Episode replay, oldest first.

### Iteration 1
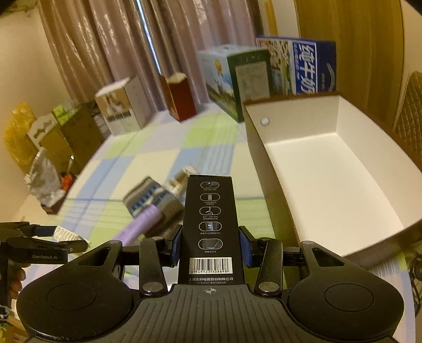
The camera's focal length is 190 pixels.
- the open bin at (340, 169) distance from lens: 34.5 centimetres
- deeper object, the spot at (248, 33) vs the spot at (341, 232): The spot at (248, 33)
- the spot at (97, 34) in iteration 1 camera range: 106.2 centimetres
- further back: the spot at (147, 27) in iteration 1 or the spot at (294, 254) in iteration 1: The spot at (147, 27) in iteration 1

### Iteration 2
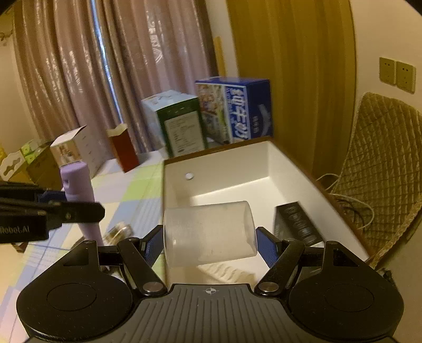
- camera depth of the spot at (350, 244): 20.5 centimetres
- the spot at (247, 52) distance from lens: 53.0 centimetres
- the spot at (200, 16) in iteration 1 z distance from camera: 99.1 centimetres
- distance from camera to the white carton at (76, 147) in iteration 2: 57.9 centimetres
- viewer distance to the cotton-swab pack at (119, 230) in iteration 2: 40.1 centimetres
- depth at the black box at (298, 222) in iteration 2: 27.4 centimetres
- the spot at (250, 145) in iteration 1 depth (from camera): 39.7 centimetres
